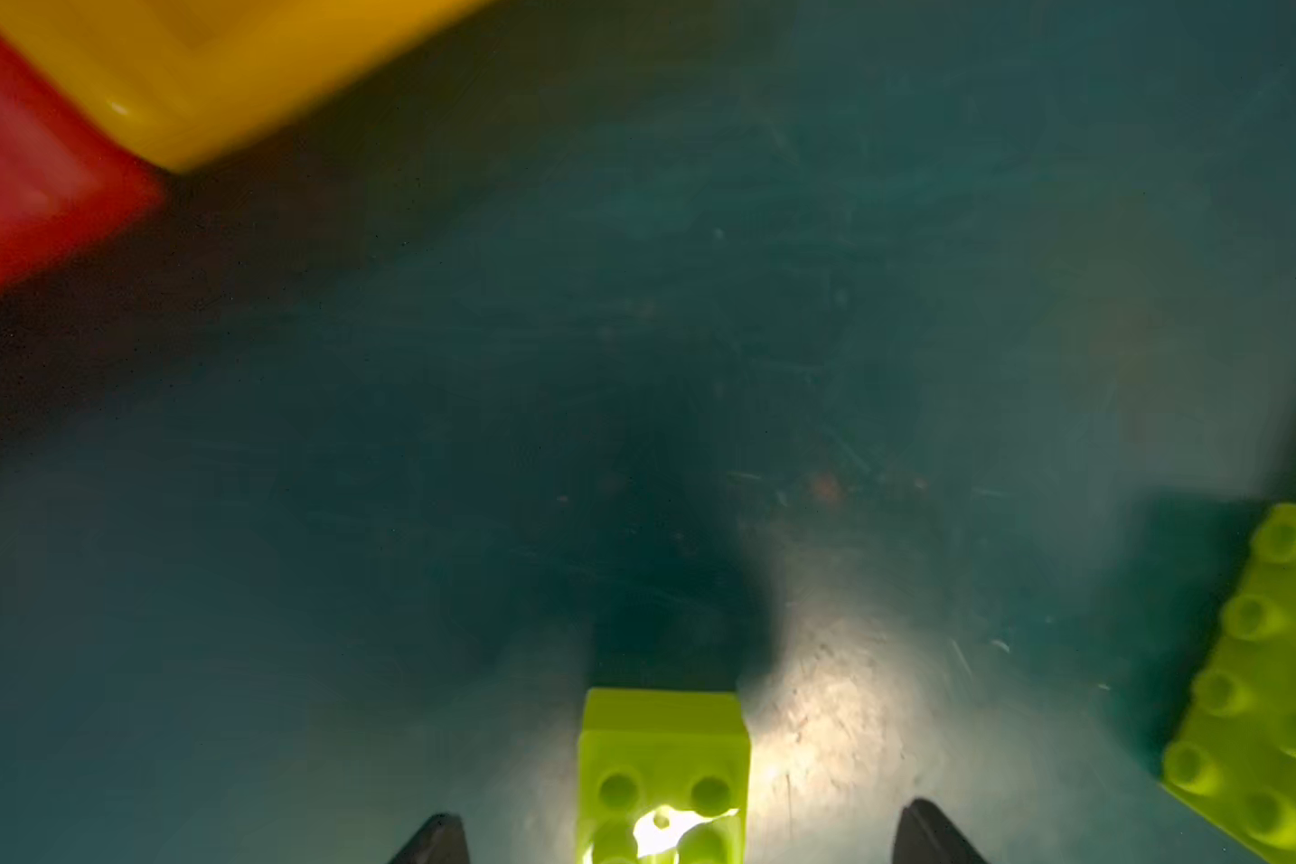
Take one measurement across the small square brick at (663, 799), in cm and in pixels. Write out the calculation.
Actual span ≈ 2.9 cm
Opposite edges: (576, 796), (747, 803)
Span in the image = √((747 - 576)² + (803 - 796)²) = 171 px
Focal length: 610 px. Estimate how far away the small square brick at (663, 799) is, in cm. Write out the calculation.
Depth = focal length × actual span / span in the image = 610 × 2.9 / 171 = 10.3 cm
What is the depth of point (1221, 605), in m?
0.133
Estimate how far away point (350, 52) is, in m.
0.078
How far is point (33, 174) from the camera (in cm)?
7.4
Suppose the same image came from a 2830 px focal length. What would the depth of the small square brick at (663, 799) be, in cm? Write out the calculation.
Depth = focal length × actual span / span in the image = 2830 × 2.9 / 171 = 48.0 cm
